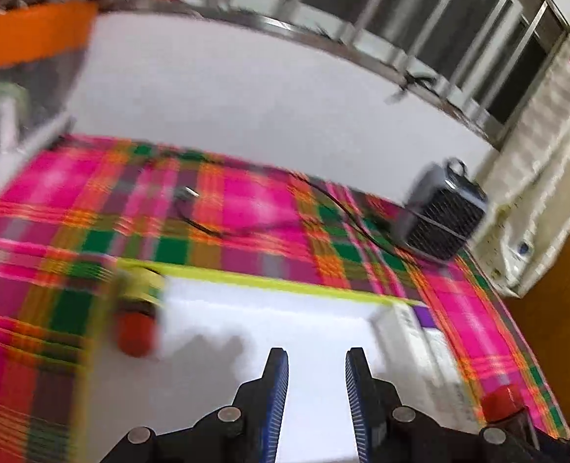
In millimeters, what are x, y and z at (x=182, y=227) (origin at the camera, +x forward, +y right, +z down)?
(293, -104, -7)

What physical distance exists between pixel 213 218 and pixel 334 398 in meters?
0.218

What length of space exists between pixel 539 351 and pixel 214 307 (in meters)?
1.192

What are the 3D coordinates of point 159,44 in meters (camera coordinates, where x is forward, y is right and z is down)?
(0.449, -0.240, -0.356)

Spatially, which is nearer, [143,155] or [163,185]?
[163,185]

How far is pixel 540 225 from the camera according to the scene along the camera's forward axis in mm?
655

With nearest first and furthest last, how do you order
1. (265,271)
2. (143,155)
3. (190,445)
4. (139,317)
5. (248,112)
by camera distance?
(190,445) < (139,317) < (265,271) < (143,155) < (248,112)

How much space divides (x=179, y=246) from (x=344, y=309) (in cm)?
16.3

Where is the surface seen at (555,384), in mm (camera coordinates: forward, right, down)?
(652, 982, 521)

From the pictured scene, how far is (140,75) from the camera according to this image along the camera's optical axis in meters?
0.476

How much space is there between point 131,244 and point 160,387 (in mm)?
139

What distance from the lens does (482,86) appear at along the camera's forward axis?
67.2 cm

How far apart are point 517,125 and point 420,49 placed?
0.351 meters

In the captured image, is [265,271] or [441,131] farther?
[441,131]

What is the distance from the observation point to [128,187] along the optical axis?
32.0 centimetres

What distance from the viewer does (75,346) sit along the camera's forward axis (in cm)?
16.2

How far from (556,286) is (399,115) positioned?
845 millimetres

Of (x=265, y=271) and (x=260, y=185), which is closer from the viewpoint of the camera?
(x=265, y=271)

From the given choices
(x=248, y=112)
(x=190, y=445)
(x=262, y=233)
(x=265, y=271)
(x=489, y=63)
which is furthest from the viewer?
(x=489, y=63)

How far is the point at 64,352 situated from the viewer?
0.155 metres

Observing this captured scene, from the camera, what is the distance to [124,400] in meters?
0.147

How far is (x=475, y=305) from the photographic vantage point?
1.210 ft

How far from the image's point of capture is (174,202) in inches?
12.68
